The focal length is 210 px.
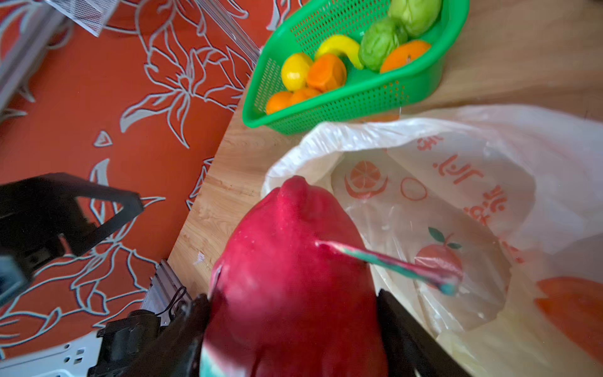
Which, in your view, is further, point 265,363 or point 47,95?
point 47,95

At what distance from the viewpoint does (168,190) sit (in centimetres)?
64.8

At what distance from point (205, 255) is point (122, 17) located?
0.596 m

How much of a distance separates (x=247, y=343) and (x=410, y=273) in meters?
0.059

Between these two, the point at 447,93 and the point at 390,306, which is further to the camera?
the point at 447,93

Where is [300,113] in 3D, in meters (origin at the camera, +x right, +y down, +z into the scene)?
(0.010, -0.105, 0.345)

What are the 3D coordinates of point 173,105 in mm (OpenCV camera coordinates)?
(-362, -215, 630)

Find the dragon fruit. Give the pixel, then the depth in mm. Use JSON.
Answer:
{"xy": [286, 261], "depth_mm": 75}

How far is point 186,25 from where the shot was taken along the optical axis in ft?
2.066

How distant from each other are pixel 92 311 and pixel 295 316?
775mm

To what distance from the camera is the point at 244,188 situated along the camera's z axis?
512 mm

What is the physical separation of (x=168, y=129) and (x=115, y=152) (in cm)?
14.1

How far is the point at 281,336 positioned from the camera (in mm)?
66

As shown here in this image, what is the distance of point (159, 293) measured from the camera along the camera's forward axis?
0.584 metres

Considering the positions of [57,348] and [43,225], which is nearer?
[43,225]

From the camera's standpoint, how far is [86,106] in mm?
503

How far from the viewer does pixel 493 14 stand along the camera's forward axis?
0.947ft

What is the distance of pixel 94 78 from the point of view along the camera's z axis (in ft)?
1.660
